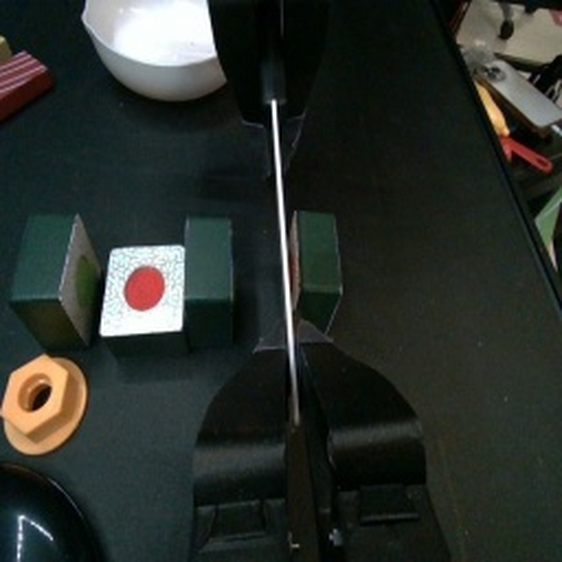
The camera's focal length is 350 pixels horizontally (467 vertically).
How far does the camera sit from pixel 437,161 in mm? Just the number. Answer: 282
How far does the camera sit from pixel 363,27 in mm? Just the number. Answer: 347
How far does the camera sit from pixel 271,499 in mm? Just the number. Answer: 70
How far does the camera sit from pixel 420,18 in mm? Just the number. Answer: 368
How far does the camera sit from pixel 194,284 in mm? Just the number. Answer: 169
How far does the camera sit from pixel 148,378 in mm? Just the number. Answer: 184
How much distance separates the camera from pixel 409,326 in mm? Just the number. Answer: 217
